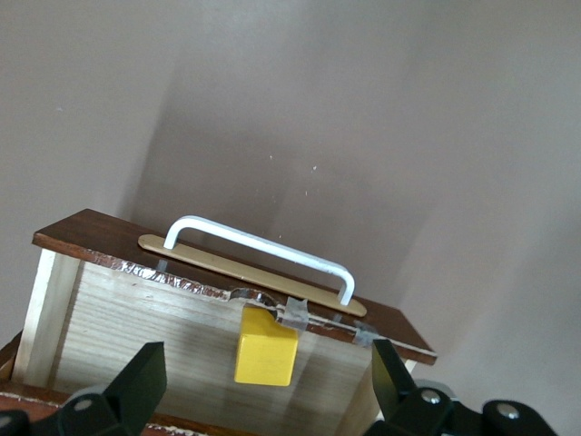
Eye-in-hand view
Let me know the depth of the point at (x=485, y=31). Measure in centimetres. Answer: 39.6 cm
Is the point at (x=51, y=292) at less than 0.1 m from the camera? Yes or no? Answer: No
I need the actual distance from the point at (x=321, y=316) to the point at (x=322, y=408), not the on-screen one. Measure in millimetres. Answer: 160 mm
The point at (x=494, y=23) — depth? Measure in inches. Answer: 15.5 in
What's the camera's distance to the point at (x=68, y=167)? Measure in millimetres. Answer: 399 mm
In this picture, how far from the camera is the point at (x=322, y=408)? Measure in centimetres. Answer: 37.8 cm
